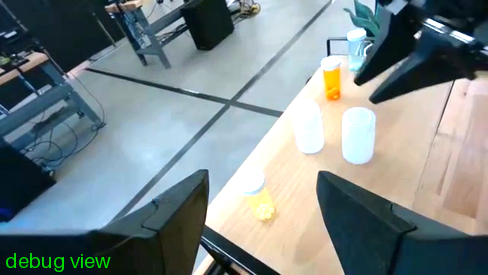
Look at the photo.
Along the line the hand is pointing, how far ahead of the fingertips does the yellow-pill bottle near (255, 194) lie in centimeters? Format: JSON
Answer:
{"value_cm": 10.8}
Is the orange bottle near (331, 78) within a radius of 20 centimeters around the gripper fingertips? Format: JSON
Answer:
{"value": false}
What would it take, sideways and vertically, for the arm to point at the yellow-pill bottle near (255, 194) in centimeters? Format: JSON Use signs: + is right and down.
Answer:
{"right_cm": -0.1, "down_cm": 7.5}
